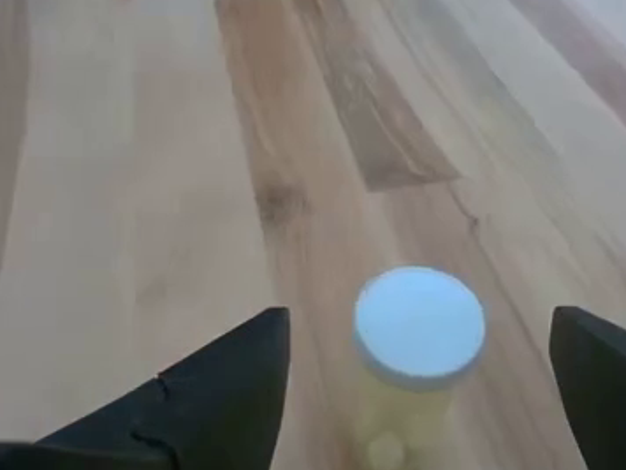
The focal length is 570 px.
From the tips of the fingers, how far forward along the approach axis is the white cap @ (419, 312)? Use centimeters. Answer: 0.5cm
